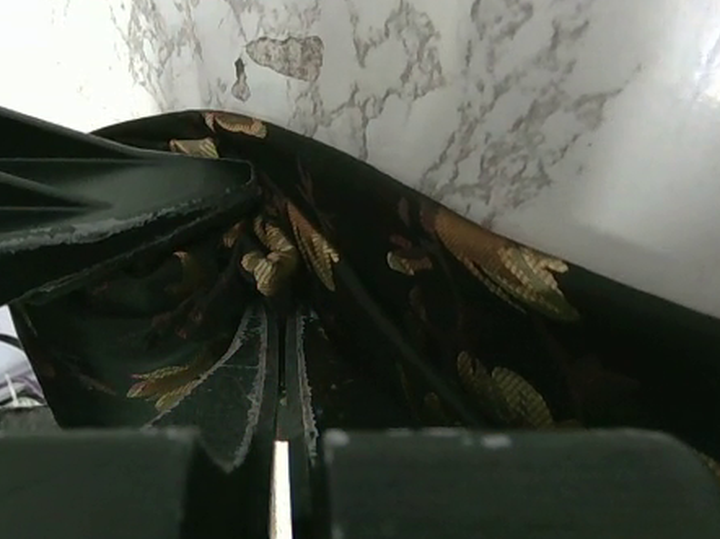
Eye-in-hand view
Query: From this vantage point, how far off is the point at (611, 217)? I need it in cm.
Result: 8.5cm
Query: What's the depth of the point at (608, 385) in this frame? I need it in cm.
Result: 9.5cm
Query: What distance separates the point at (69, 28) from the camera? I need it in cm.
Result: 22.0cm
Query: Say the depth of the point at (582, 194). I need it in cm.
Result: 8.7cm
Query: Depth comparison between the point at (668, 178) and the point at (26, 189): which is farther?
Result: The point at (26, 189)
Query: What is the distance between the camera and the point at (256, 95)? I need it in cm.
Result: 13.8cm
